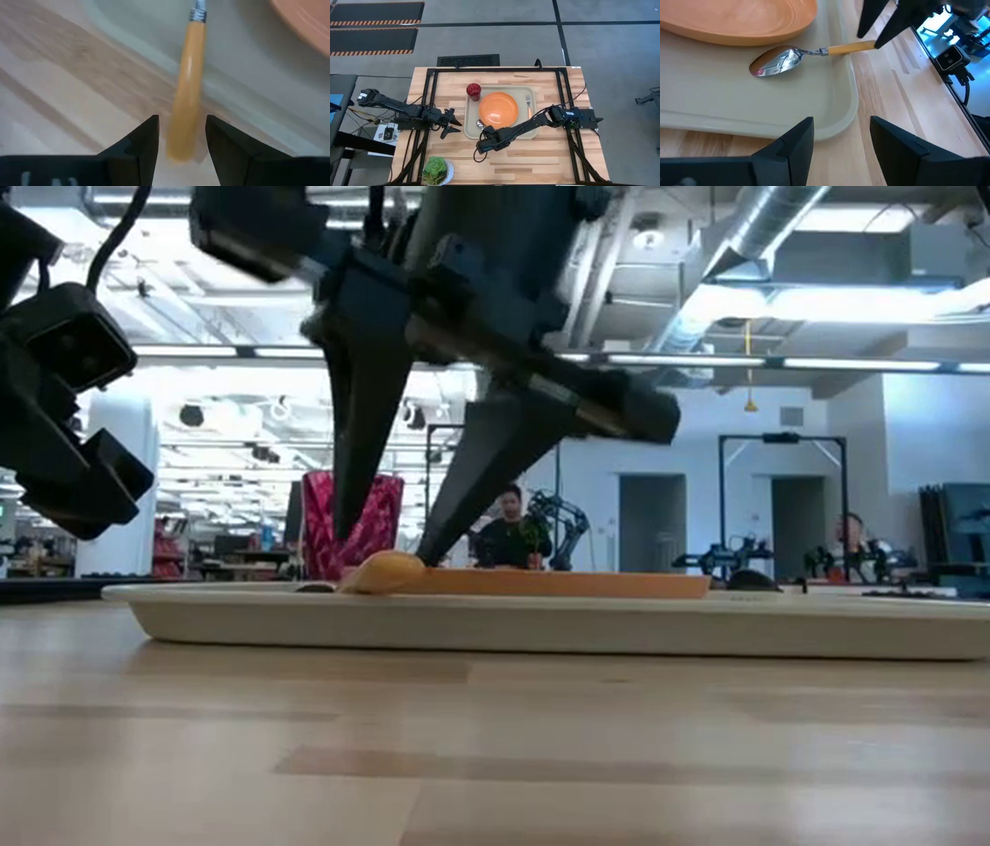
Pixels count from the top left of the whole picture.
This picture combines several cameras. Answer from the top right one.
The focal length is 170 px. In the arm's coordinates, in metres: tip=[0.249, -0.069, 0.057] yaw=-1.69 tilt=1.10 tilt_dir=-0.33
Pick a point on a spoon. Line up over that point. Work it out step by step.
Spoon: pixel (799, 54)
Spot straight below the gripper: (810, 159)
Gap right in the picture ≈ -0.030 m
Gap up in the picture ≈ 0.113 m
Picture right, in the arm's axes = (cos(yaw), sin(yaw)) = (cos(-1.69), sin(-1.69)) = (-0.119, -0.993)
Picture up, in the arm's axes = (-sin(yaw), cos(yaw)) = (0.993, -0.119)
Move = gap right · picture right + gap up · picture up = -0.030 · (-0.119, -0.993) + 0.113 · (0.993, -0.119) = (0.116, 0.016) m
New position = tip + move = (0.249, -0.069) + (0.116, 0.016) = (0.365, -0.053) m
Distance to move = √(0.116² + 0.016²) = 0.117 m
Lined up before the move (within 0.02 m)? 0.117 ≥ 0.02, so no
